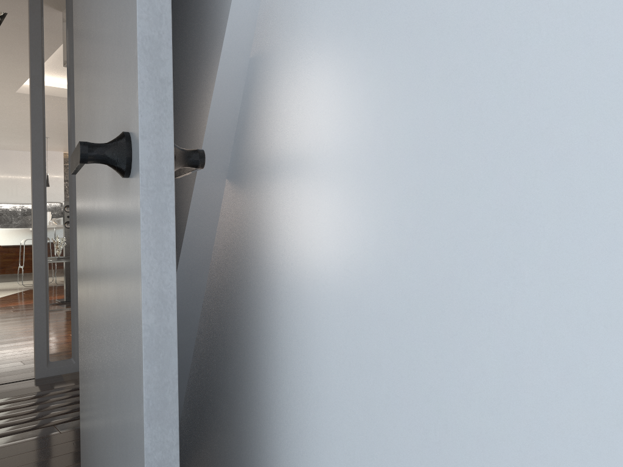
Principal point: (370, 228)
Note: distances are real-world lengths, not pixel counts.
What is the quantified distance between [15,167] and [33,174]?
8.60m

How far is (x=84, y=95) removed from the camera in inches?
47.2

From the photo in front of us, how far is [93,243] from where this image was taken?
3.55 ft

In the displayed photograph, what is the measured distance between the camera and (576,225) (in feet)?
1.09

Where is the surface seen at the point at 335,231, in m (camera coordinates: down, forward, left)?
(0.00, 0.60, 0.04)

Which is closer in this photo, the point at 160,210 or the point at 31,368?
the point at 160,210

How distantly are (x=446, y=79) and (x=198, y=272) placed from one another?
0.73 metres

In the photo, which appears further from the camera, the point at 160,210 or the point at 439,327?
the point at 160,210

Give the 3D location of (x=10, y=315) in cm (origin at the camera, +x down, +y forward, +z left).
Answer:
(94, 580, 390)

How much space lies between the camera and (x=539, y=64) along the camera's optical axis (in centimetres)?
36

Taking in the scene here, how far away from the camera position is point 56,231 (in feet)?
10.8

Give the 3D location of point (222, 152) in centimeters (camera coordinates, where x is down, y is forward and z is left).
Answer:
(-13, 89, 25)

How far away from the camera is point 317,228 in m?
0.64

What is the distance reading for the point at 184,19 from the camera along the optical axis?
93cm

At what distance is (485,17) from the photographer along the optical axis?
0.40m

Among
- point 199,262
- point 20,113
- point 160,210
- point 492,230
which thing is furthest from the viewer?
point 20,113

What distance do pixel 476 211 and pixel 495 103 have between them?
0.08m

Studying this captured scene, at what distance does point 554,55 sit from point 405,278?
0.75ft

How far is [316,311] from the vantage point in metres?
0.64

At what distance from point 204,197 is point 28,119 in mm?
8178

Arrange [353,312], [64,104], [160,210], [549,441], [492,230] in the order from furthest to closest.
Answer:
[64,104]
[160,210]
[353,312]
[492,230]
[549,441]

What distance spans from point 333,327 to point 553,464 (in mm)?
306

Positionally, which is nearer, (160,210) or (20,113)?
(160,210)
